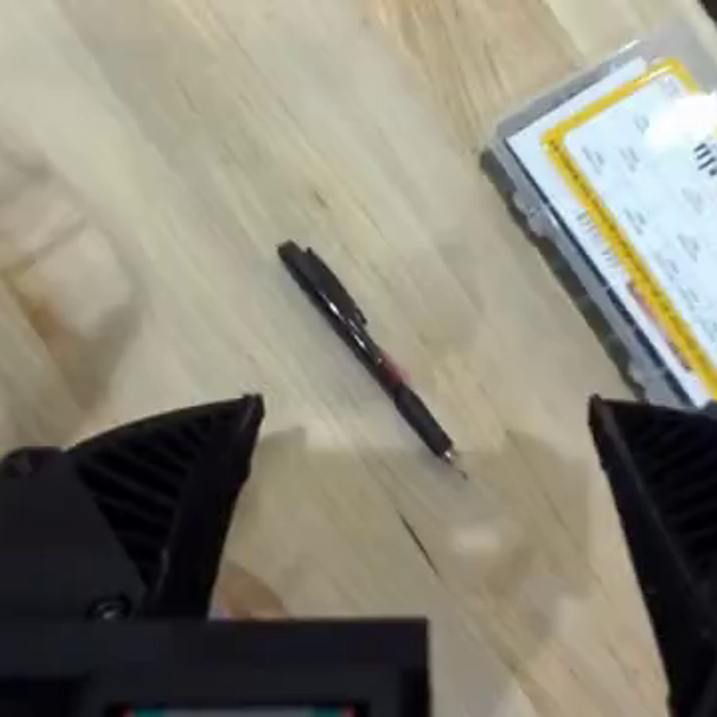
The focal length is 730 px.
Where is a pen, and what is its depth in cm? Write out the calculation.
Location: (315, 277)
Edge pixels: (287, 242), (455, 457)
Span in the image = √((455 − 287)² + (457 − 242)²) = 273 px
Real span ≈ 13.3 cm
Distance = focal length × real span / span in the image = 730 × 13.3 / 273 = 35.6 cm
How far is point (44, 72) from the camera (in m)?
0.35
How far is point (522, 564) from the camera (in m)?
0.36
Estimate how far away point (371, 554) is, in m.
0.35
